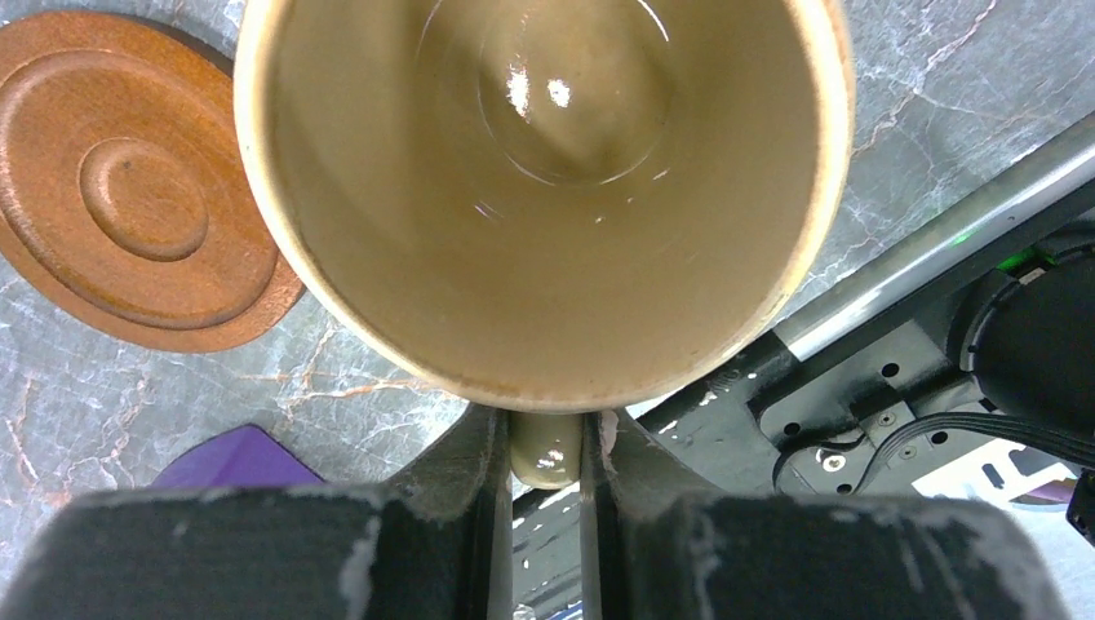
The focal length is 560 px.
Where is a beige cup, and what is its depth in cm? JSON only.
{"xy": [542, 195], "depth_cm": 15.4}
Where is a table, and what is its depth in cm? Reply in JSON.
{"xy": [931, 76], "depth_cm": 16.3}
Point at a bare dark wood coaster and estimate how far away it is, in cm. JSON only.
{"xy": [128, 195], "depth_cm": 18.1}
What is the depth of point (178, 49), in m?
0.156
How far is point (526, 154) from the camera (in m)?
0.161
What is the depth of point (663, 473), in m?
0.082
